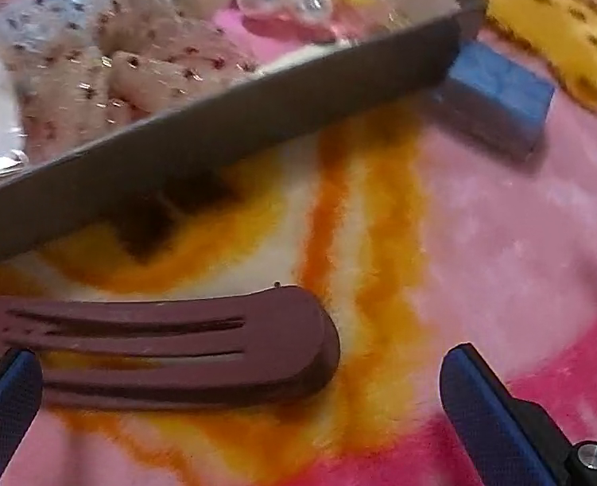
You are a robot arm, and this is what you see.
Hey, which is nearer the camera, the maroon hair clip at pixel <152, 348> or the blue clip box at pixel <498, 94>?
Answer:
the maroon hair clip
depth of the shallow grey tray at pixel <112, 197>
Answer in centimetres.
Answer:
14.7 cm
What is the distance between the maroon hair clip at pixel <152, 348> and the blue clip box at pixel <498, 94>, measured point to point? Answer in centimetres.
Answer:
14.4 cm
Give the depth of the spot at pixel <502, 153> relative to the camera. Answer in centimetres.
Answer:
18.0 cm
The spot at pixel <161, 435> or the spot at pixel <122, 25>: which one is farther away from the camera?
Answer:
the spot at pixel <122, 25>
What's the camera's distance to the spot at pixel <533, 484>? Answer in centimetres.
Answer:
7.0 cm
